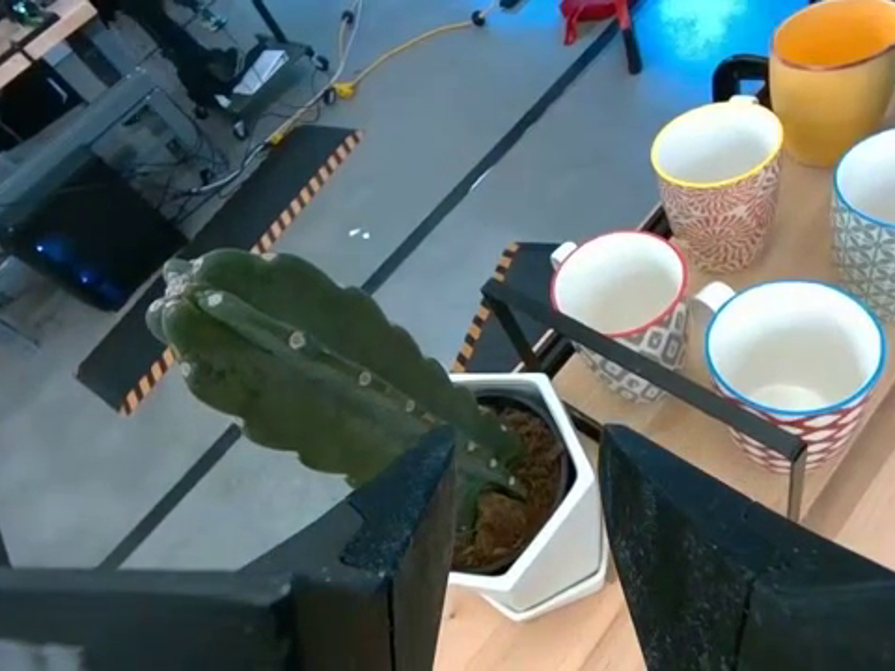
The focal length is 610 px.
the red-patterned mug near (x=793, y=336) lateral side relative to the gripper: right
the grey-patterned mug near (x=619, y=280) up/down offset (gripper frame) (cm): 4.4 down
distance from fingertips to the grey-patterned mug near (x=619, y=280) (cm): 31.5
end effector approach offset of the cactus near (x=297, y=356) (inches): 3.7
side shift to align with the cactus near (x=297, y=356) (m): 0.069 to the left
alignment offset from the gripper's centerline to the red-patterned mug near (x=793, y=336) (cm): 17.4 to the right / 5.9 down
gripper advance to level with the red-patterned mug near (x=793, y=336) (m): 0.228
